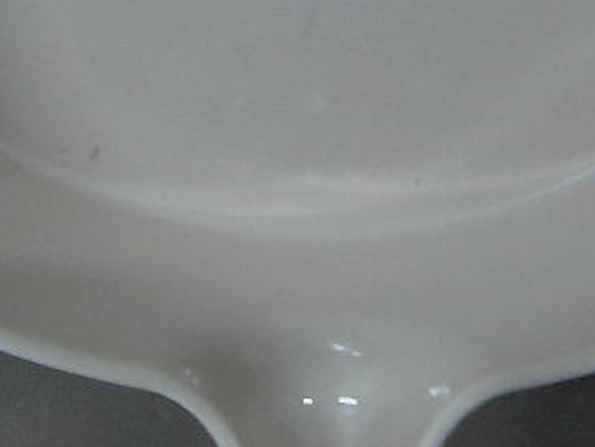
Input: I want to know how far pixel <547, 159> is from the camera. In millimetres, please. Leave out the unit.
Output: 179
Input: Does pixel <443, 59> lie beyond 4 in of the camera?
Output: yes
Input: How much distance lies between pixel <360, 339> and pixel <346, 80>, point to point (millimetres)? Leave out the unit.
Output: 54
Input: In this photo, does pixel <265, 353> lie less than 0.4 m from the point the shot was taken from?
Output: yes
